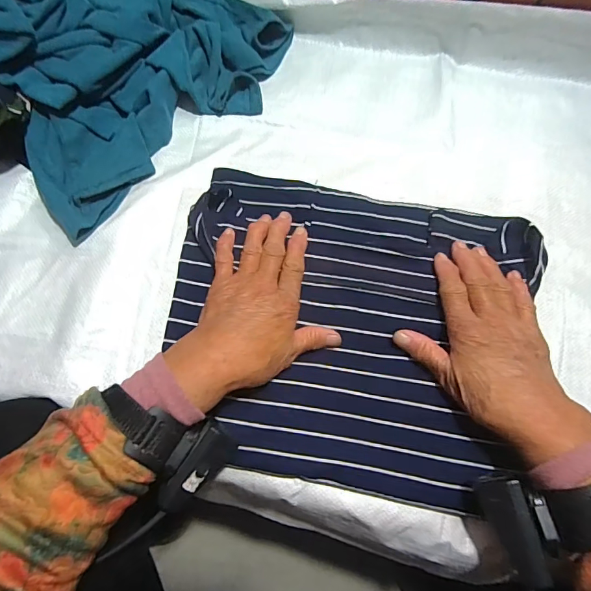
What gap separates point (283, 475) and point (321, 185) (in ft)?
0.912

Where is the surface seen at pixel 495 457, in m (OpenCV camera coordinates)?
(0.160, 0.131, 0.364)

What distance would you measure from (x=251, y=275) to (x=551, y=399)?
248mm

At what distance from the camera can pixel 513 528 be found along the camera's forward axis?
0.316 m

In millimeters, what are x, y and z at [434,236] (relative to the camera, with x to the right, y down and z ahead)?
(133, -59, 428)

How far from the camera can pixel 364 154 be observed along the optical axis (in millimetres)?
456

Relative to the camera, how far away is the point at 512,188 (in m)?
0.449

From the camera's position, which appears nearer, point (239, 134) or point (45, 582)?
point (45, 582)

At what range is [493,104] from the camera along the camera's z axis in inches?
18.25

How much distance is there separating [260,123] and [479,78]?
0.801 feet

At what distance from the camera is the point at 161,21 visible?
44.9cm

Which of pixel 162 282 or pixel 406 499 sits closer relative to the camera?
pixel 406 499

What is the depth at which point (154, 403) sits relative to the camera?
11.44 inches

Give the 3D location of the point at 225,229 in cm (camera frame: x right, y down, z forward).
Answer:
(-6.9, -6.5, 40.8)

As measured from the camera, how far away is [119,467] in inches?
10.75

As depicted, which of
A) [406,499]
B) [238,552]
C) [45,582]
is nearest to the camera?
[45,582]

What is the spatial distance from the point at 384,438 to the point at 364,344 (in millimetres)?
81

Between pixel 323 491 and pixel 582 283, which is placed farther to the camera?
pixel 582 283

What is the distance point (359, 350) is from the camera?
38.9cm

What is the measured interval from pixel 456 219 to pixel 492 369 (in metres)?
0.157

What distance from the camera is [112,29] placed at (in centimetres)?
41.6

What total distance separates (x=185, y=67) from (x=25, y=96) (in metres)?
0.158

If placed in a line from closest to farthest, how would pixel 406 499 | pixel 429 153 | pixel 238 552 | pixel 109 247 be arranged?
pixel 406 499, pixel 109 247, pixel 429 153, pixel 238 552
